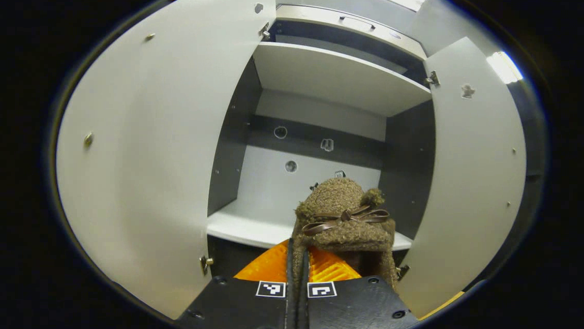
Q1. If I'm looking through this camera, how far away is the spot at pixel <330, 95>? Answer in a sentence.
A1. Along the camera's viewing axis, the spot at pixel <330, 95> is 19.6 inches out.

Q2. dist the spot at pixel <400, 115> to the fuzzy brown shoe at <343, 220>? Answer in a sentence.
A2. The segment joining the spot at pixel <400, 115> and the fuzzy brown shoe at <343, 220> has a length of 21.1 inches.

